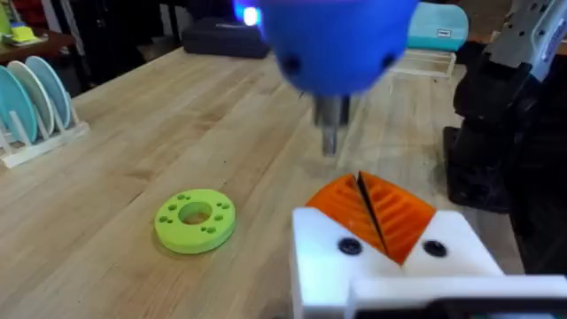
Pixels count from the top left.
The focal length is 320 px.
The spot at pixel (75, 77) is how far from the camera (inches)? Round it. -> 105 in
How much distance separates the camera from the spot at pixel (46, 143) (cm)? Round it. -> 49 cm
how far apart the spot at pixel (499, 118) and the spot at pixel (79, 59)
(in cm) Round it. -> 279 cm
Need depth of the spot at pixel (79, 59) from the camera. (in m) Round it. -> 2.41 m
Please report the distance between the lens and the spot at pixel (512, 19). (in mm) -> 367 mm
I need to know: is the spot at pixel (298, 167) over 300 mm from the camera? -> yes
